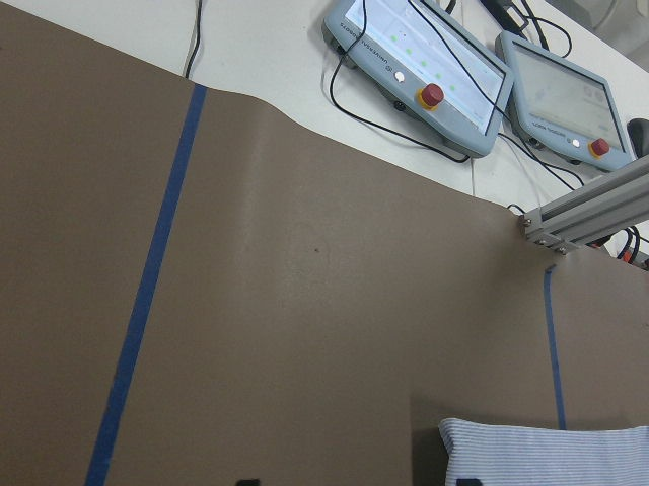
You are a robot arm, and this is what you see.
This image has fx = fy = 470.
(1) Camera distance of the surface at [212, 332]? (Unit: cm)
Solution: Approx. 32.2 cm
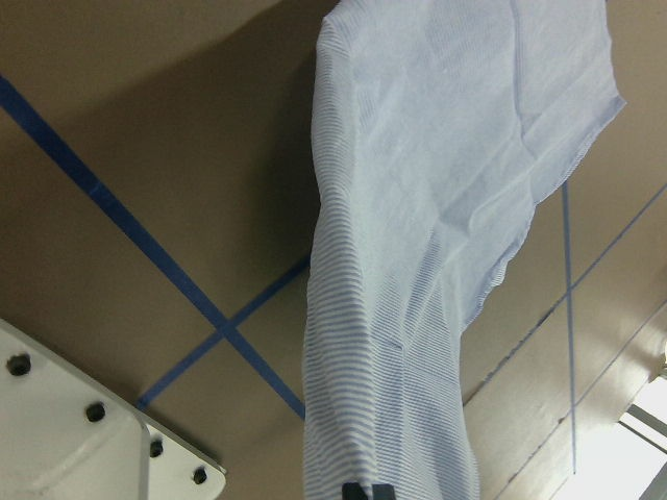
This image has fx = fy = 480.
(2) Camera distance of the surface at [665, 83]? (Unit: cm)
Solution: Approx. 63.2 cm
